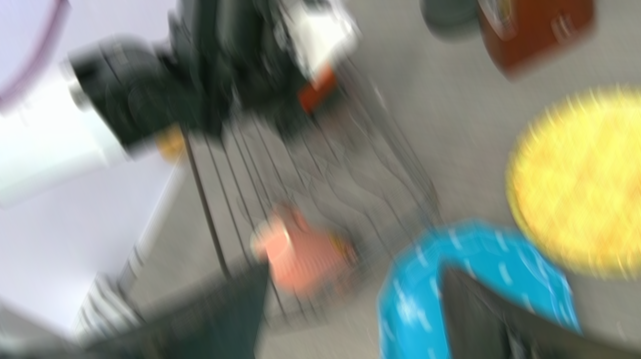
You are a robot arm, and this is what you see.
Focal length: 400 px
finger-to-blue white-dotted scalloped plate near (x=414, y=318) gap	307 mm.
